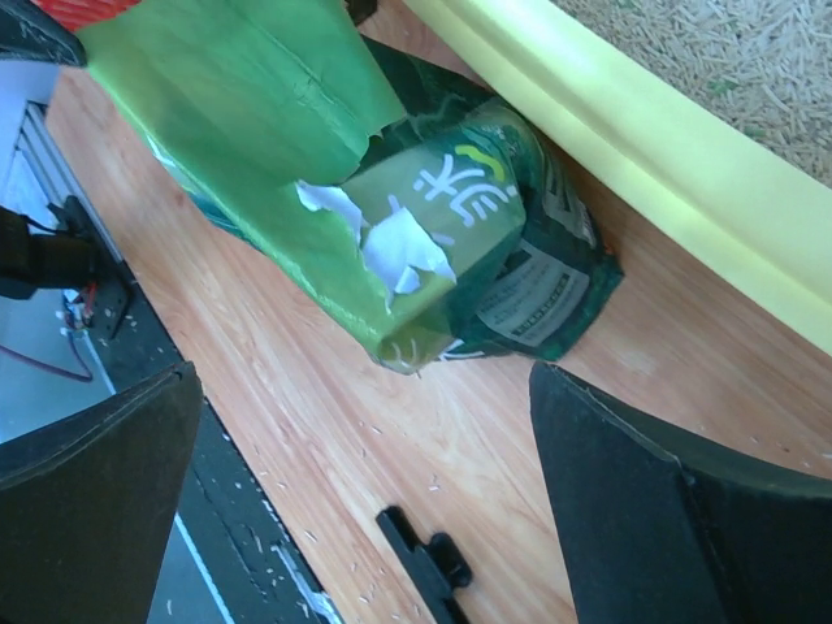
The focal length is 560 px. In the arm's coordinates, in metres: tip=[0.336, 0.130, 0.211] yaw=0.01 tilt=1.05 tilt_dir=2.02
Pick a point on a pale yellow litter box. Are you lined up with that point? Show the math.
Pale yellow litter box: pixel (793, 243)
Spot straight below the gripper: (575, 347)
Error right in the picture ≈ 0.097 m
Error up in the picture ≈ 0.036 m
Picture right, in the arm's axes = (cos(yaw), sin(yaw)) = (cos(0.01), sin(0.01)) = (1.000, 0.010)
Picture up, in the arm's axes = (-sin(yaw), cos(yaw)) = (-0.010, 1.000)
Move = error right × picture right + error up × picture up = 0.097 × (1.000, 0.010) + 0.036 × (-0.010, 1.000) = (0.097, 0.037) m
New position = tip + move = (0.336, 0.130) + (0.097, 0.037) = (0.433, 0.167) m
Length of the move = √(0.097² + 0.037²) = 0.104 m
Lined up (within 0.02 m)? 0.104 ≥ 0.02, so no
